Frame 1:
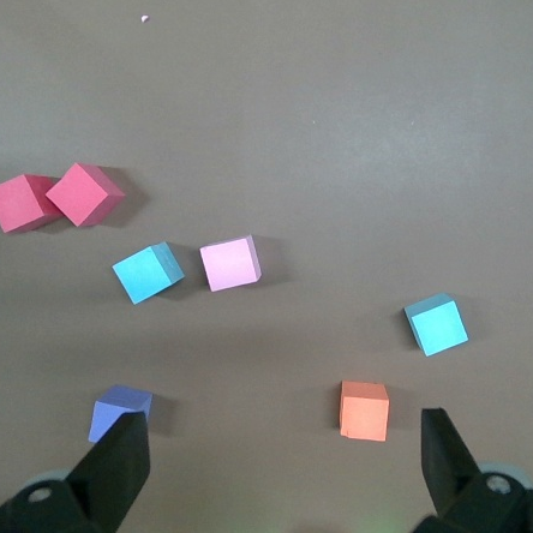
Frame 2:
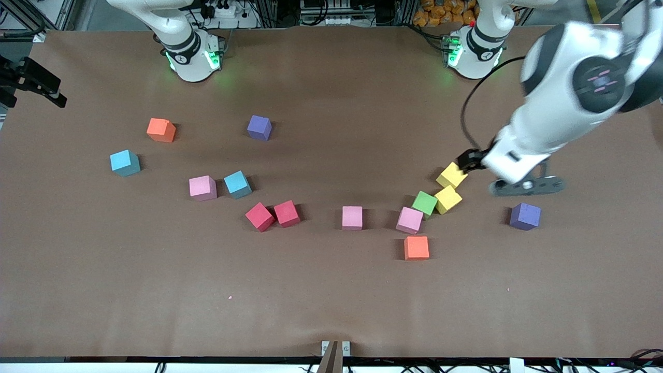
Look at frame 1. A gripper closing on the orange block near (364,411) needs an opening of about 0.067 meters.
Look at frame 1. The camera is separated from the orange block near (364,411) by 0.630 meters.
